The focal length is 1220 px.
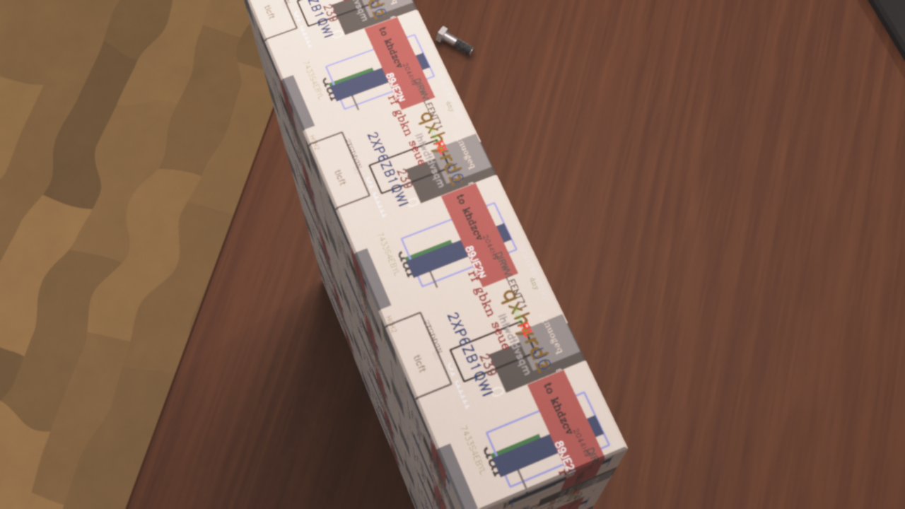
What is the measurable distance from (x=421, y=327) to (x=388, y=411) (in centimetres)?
17.0

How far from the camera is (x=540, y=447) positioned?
13.89 inches

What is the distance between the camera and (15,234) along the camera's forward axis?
1.402 metres

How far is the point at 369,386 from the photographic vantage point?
0.616m

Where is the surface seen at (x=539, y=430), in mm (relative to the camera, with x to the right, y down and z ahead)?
(25, 51, 355)

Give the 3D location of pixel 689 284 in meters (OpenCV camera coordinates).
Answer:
(0.132, 0.017, 0.685)

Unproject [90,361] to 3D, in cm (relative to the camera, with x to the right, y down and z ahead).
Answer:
(-39.8, 11.8, 134.6)

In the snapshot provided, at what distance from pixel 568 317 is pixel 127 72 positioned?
0.959m

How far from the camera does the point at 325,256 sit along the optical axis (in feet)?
1.804

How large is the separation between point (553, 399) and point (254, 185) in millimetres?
387

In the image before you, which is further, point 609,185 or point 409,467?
point 609,185

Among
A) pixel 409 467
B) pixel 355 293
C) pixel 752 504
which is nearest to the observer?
pixel 355 293

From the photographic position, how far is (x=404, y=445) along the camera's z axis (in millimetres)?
512

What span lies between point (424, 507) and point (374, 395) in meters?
0.079

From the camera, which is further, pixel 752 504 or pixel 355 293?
pixel 752 504

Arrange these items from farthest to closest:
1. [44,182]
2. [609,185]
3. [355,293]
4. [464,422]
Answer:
[44,182]
[609,185]
[355,293]
[464,422]

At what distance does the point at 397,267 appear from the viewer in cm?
37.4

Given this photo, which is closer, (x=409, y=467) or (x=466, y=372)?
(x=466, y=372)

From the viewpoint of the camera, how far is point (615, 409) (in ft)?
2.160

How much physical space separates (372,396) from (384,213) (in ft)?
0.872

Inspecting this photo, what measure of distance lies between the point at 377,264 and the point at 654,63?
16.10 inches

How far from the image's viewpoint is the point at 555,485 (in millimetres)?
360

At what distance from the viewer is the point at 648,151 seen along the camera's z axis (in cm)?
71.6
